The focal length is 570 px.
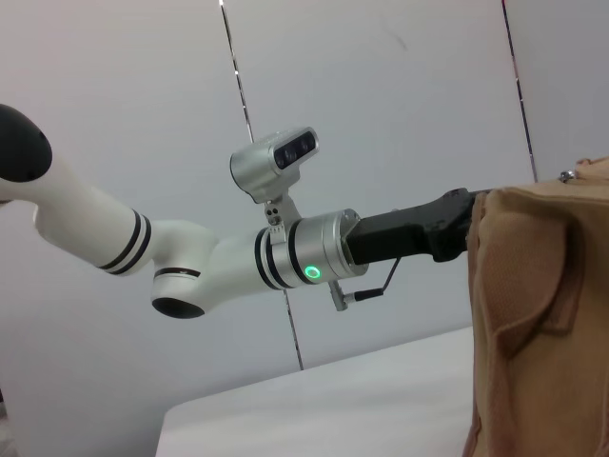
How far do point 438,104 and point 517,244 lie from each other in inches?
23.38

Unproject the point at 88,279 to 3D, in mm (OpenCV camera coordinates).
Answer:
(-288, 64, 754)

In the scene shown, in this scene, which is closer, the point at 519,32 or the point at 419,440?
the point at 419,440

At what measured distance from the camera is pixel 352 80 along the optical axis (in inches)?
31.78

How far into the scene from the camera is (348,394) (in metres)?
0.678

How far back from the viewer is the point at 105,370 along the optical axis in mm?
762

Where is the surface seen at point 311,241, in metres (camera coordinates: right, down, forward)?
(0.001, 0.010, 0.514)

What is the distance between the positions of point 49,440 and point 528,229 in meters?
0.711

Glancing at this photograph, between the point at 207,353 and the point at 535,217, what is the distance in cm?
59.6

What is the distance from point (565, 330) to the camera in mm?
260

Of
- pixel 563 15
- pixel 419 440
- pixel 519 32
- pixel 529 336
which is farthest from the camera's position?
pixel 519 32

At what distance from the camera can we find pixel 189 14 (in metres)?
0.770

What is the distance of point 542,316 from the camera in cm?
26.6

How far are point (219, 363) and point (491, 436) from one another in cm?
56.9

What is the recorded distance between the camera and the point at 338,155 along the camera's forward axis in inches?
31.72

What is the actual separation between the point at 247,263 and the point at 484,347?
0.981ft

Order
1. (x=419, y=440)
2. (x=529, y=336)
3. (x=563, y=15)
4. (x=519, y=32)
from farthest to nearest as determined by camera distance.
1. (x=519, y=32)
2. (x=563, y=15)
3. (x=419, y=440)
4. (x=529, y=336)

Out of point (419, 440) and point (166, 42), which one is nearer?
point (419, 440)

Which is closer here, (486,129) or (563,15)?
(563,15)

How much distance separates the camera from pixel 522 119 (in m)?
0.848

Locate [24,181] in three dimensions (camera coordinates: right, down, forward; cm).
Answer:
(-21.2, -3.6, 43.0)

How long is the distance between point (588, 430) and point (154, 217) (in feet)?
2.046

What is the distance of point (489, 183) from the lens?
2.767ft
